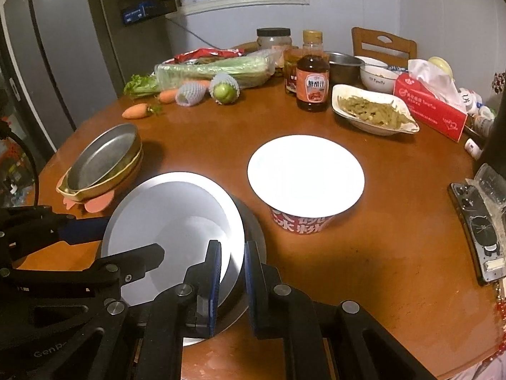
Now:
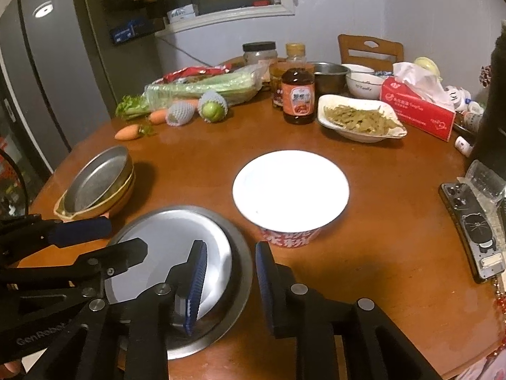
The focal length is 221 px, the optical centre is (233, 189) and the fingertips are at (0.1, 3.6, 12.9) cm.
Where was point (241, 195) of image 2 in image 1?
[255, 176]
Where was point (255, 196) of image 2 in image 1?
[270, 178]
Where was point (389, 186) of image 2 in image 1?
[400, 180]
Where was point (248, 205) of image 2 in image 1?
[262, 187]
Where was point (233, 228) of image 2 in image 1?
[246, 211]
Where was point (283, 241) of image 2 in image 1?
[296, 226]
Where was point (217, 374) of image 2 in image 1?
[221, 362]
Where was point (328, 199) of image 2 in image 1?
[343, 187]
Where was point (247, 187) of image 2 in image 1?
[261, 169]
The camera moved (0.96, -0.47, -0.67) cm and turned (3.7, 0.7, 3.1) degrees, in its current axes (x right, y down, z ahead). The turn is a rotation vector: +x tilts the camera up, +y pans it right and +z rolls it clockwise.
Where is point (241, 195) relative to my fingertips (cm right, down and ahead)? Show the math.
In image 1: (255, 176)
Lens distortion: small
Without the rotation = (255, 176) rotated by (-3.7, -0.7, -3.1) degrees = (252, 189)
Shift in x = 252 − 241 = 11 px
Pixels from centre = 252 − 233 = 19 px
Depth = (focal length × move right − pixels from centre × move ahead) / shift = (221 × 0.96 − 19 × (-0.67)) / 11 = (212.16 − (-12.73)) / 11 = 224.89 / 11 = 20.4 cm
Right of the camera = (x − centre x) × depth / focal length = (241 − 233) × 20.4 / 221 = 0.7 cm
Down from the camera = (y − centre y) × depth / focal length = (195 − 189) × 20.4 / 221 = 0.6 cm
From the fingertips = (right, down, depth) − fingertips = (0.7, 0.6, 20.4) − (0.1, 3.6, 12.9) = (0.6, -3.0, 7.5) cm
Between the fingers? no
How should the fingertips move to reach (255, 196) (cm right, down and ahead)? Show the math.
In image 1: (270, 178)
Lens distortion: small
Without the rotation = (270, 178) rotated by (-3.7, -0.7, -3.1) degrees = (267, 190)
Shift in x = 267 − 255 = 12 px
Pixels from centre = 267 − 233 = 34 px
Depth = (focal length × move right − pixels from centre × move ahead) / shift = (221 × 0.96 − 34 × (-0.67)) / 12 = (212.16 − (-22.78)) / 12 = 234.94 / 12 = 19.6 cm
Right of the camera = (x − centre x) × depth / focal length = (255 − 233) × 19.6 / 221 = 2.0 cm
Down from the camera = (y − centre y) × depth / focal length = (196 − 189) × 19.6 / 221 = 0.6 cm
From the fingertips = (right, down, depth) − fingertips = (2.0, 0.6, 19.6) − (0.1, 3.6, 12.9) = (1.9, -3.0, 6.7) cm
Between the fingers? no
